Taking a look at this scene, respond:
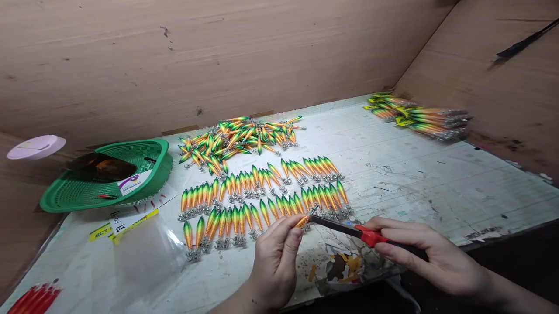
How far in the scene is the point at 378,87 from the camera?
50.9 cm

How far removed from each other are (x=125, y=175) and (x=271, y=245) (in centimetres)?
57.7

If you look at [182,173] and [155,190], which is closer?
[155,190]

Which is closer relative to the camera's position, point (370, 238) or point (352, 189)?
point (370, 238)

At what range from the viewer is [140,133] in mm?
450

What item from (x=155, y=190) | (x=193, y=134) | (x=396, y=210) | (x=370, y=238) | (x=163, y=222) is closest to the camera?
(x=370, y=238)

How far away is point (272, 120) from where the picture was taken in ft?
1.74

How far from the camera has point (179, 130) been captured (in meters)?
0.47

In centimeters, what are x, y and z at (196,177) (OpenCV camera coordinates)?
(-24.0, 8.1, 42.0)

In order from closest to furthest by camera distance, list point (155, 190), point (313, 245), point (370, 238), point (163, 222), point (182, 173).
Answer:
point (370, 238) < point (313, 245) < point (163, 222) < point (155, 190) < point (182, 173)

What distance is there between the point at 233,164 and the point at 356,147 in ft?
1.31

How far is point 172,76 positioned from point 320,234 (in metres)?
0.57

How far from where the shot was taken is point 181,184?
41.4cm

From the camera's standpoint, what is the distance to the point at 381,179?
359mm

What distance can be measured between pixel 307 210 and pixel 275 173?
0.479 feet

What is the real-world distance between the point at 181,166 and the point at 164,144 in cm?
10.5

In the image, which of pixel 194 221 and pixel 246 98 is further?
pixel 246 98

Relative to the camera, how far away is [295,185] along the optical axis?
14.47 inches

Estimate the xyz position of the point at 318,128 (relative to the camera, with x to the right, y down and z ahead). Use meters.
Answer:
(0.161, -0.145, 0.509)

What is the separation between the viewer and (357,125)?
503 mm

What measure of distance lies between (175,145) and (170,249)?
406mm

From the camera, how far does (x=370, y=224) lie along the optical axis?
199 mm

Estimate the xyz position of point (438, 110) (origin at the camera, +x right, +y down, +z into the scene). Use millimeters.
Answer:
(464, -178, 388)
